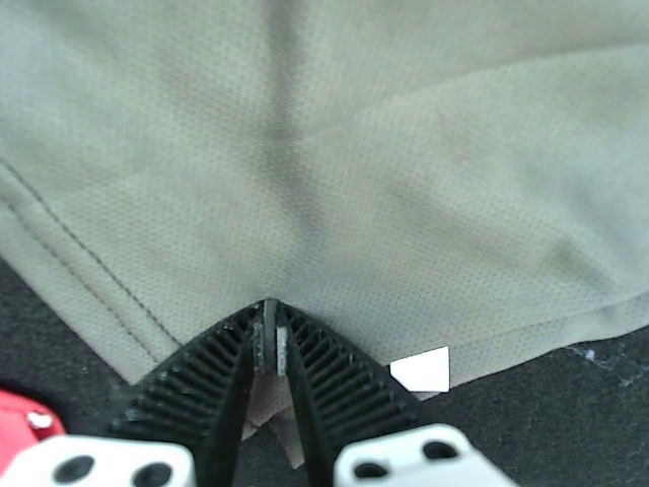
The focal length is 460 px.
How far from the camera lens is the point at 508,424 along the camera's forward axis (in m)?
0.139

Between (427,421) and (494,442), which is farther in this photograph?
(494,442)

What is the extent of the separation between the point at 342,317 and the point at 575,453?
3.60 inches

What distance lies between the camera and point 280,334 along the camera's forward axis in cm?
13.1

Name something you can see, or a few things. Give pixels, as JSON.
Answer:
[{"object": "small white tag", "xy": [421, 368]}]

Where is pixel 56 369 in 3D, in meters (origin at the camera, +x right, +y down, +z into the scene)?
(-0.068, 0.035, 0.122)

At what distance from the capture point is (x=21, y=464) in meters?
0.081

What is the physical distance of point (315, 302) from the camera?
0.134m

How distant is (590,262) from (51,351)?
0.470 ft

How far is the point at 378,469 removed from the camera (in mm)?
86

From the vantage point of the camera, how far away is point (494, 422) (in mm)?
139

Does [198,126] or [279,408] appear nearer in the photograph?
[198,126]

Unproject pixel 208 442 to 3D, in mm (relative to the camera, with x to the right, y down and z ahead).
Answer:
(-22, 42, 95)

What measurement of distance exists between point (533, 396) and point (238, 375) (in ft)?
0.278

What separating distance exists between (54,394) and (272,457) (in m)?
0.066

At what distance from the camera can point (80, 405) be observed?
128mm

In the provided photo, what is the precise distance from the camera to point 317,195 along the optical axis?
11.2cm
